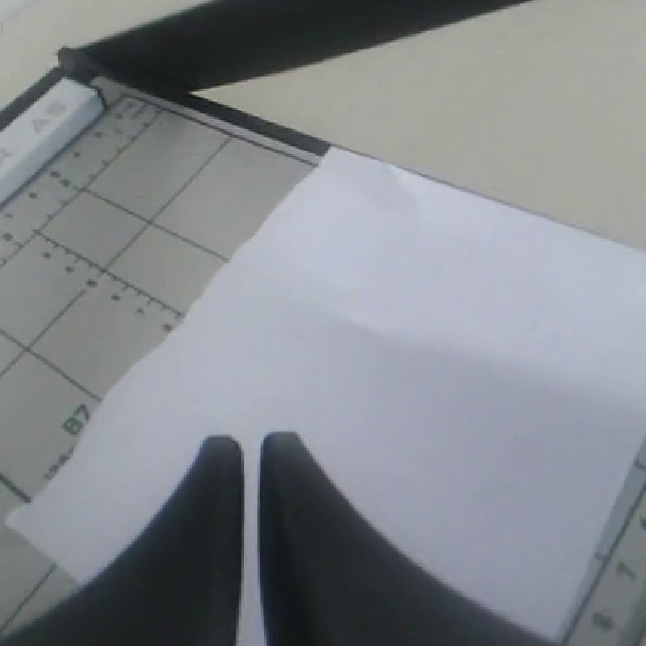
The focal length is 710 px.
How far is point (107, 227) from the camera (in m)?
0.21
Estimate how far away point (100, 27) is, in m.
0.35
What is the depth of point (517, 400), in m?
0.15
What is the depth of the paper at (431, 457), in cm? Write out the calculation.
Real size ~ 10.7 cm
Edges: (214, 282), (581, 578)
Size in pixels = sqrt((581 - 214)**2 + (578 - 282)**2) = 471 px
Depth = focal length * real size / size in pixels = 710 * 10.7 / 471 = 16.1 cm
